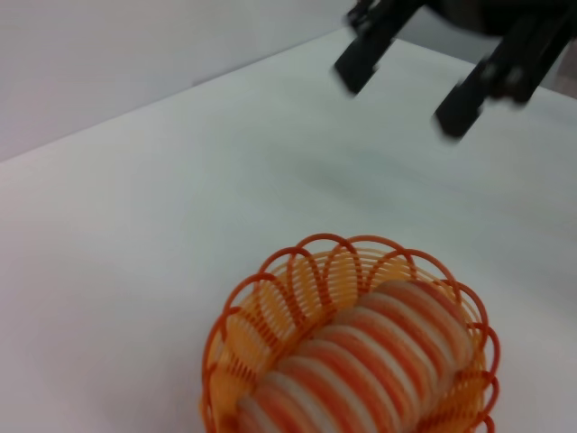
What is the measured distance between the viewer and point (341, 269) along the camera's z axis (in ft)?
1.042

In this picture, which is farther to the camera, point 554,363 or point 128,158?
point 128,158

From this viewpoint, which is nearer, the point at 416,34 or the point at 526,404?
the point at 526,404

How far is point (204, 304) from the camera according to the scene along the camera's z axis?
33.3cm

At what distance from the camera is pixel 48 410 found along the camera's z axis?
265 mm

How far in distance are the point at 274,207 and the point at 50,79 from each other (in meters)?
0.199

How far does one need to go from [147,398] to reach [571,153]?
19.92 inches

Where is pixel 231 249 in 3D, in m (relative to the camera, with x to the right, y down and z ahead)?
(-0.035, 0.021, 0.378)

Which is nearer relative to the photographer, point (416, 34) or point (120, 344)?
point (120, 344)

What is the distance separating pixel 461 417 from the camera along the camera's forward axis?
0.252 metres

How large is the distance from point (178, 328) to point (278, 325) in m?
0.063

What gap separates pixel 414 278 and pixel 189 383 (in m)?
0.140

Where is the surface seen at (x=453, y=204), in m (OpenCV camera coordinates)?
(0.144, -0.013, 0.468)

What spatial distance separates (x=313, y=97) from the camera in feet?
1.984

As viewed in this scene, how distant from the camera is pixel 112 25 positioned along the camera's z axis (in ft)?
1.480

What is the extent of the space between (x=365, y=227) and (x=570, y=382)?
0.168m

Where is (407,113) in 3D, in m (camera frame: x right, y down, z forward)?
(0.138, -0.117, 0.608)

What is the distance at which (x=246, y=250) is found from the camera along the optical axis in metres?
0.380

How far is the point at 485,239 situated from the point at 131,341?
0.913 feet

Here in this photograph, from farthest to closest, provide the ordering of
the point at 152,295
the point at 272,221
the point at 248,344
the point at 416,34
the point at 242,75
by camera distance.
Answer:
the point at 416,34
the point at 242,75
the point at 272,221
the point at 152,295
the point at 248,344

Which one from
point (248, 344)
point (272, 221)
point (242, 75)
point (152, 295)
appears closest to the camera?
point (248, 344)

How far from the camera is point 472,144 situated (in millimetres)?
567

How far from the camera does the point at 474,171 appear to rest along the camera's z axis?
52.0 centimetres
